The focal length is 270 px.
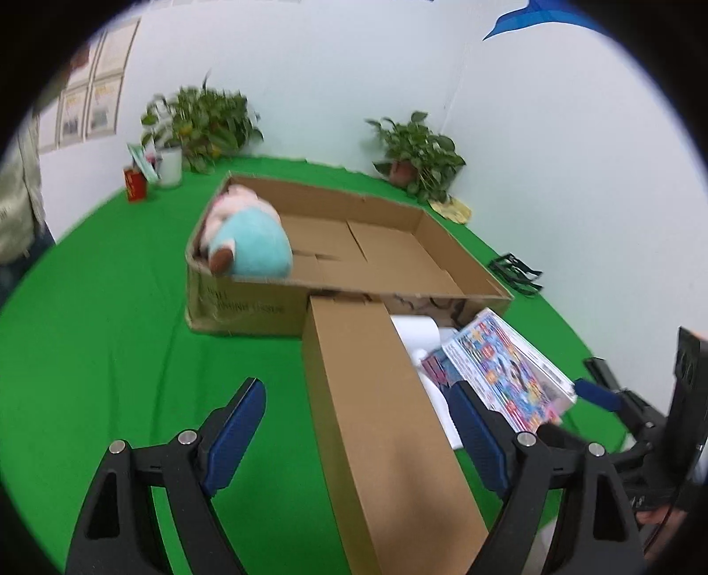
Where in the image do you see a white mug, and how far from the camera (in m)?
(171,166), 0.560 m

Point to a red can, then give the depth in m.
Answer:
(134, 190), 0.464 m

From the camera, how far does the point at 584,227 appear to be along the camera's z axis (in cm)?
58.8

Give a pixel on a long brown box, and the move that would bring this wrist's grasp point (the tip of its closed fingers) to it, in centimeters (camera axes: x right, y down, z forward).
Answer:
[376,398], offset (1.8, 3.6, 8.3)

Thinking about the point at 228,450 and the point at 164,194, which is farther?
the point at 164,194

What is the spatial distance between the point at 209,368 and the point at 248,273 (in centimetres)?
10.7

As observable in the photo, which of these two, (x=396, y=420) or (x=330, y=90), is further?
(x=330, y=90)

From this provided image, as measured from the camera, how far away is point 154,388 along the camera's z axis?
0.211 metres

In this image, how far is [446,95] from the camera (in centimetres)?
114.0

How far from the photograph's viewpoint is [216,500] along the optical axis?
0.160 m

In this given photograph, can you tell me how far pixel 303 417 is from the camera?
0.817 ft

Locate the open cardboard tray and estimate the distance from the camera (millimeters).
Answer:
(443, 261), 605 millimeters

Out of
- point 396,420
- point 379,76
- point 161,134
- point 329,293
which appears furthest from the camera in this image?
point 379,76

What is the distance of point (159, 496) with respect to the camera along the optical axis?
0.141 metres

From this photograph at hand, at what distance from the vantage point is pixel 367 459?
170 mm

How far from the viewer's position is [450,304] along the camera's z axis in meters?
0.374

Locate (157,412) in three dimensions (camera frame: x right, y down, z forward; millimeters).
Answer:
(-183, 95, 195)

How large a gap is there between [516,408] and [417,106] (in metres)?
1.531

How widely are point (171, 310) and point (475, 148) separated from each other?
51.39 inches

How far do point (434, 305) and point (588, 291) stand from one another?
61.6 cm

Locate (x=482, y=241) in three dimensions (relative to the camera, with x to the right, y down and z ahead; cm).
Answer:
(52.0, -28.0, 101.9)
